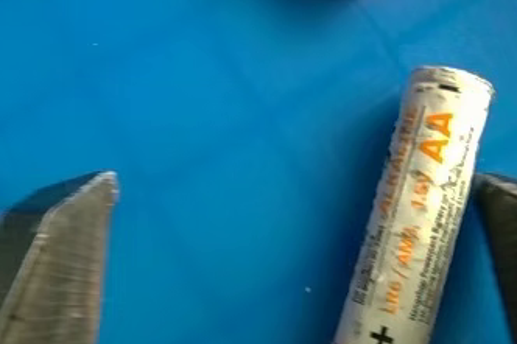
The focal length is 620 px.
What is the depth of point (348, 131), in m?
0.112
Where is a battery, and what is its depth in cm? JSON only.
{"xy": [415, 220], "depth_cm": 9.5}
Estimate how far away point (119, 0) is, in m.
0.123
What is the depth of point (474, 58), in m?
0.112
